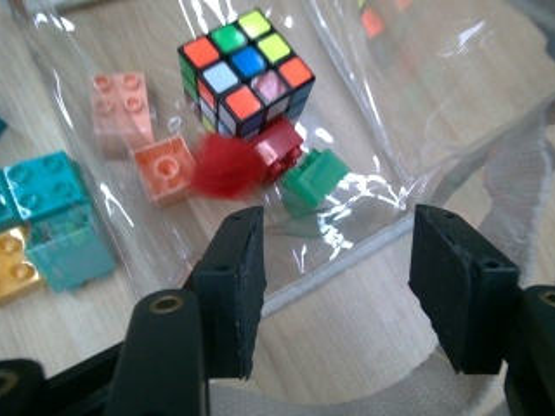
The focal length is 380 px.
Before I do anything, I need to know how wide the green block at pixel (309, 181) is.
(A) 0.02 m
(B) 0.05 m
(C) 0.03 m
(C)
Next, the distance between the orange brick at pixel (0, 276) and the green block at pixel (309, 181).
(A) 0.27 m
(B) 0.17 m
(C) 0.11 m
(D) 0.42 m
(B)
